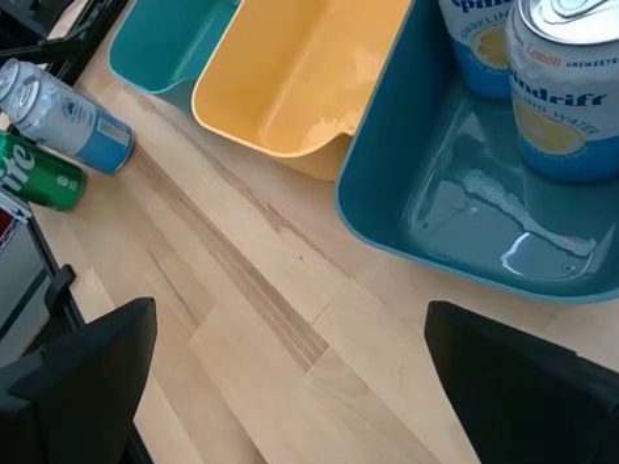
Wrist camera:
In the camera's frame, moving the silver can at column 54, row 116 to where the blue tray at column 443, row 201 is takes 12.8 inches to the right, 3.8 inches down and 5.5 inches back.
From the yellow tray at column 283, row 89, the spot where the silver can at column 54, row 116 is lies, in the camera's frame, 8.9 inches to the left, 0.5 inches down and 1.4 inches forward.
